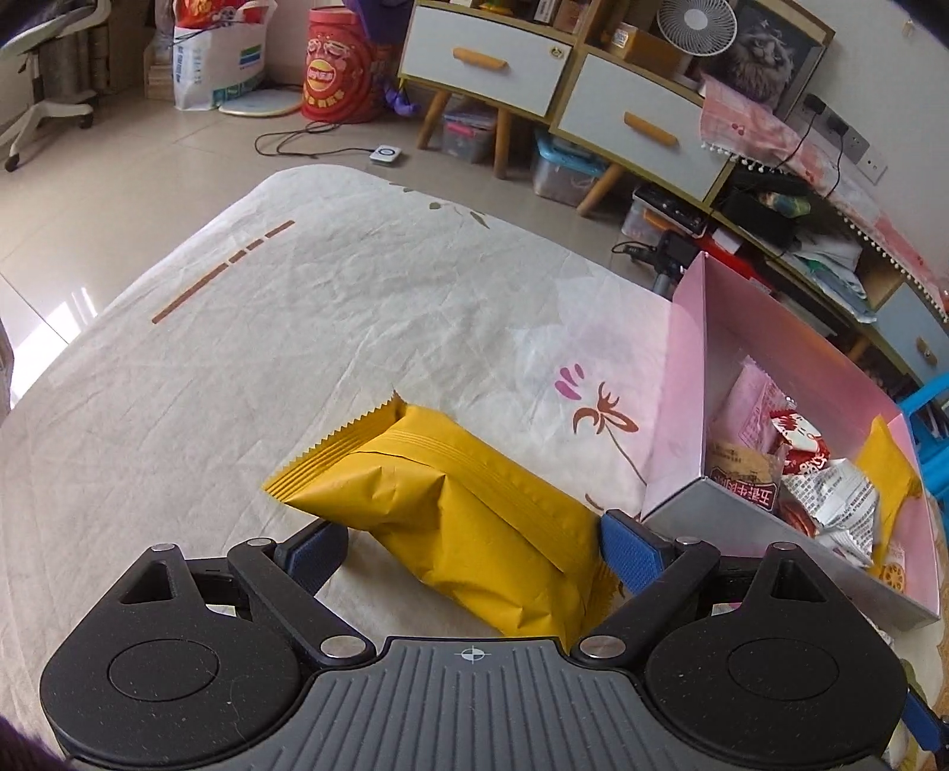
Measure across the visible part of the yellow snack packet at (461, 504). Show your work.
Real span ~ 4.6 cm
Edge pixels: (417, 579), (495, 449)
Apparent span = sqrt((495 - 417)**2 + (579 - 449)**2) = 152 px
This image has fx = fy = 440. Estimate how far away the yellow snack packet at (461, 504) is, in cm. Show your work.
Distance from the camera = focal length * real span / apparent span = 440 * 4.6 / 152 = 13.3 cm
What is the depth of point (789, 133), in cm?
64.0
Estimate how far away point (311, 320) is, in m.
0.204
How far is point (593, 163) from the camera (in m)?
0.897
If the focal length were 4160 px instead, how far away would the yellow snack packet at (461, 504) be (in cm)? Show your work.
Distance from the camera = focal length * real span / apparent span = 4160 * 4.6 / 152 = 125.9 cm
